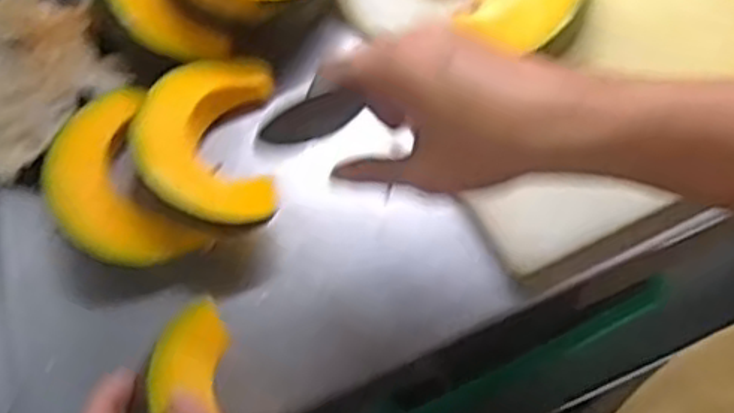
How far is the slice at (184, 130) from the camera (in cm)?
51.4
